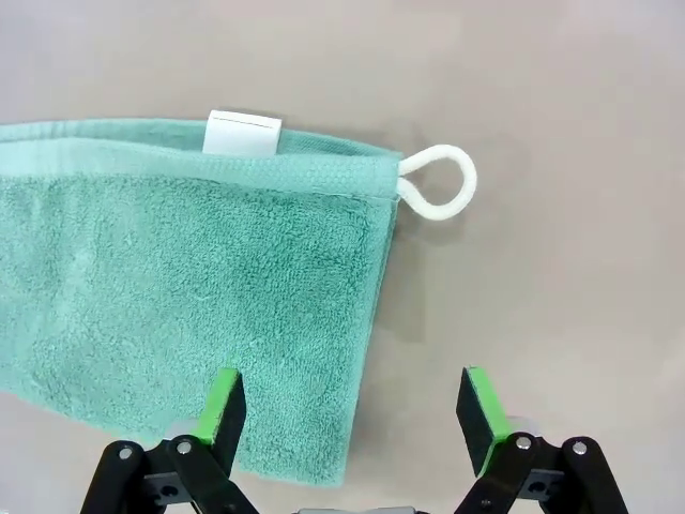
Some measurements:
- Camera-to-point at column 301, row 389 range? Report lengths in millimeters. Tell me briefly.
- Maybe 179 mm.
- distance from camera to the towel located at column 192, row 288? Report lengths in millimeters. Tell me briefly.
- 168 mm, roughly.
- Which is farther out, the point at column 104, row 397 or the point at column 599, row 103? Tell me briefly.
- The point at column 104, row 397 is deeper.
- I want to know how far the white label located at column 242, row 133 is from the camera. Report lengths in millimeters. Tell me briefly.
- About 154 mm from the camera.
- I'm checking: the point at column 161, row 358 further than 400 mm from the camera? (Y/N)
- N
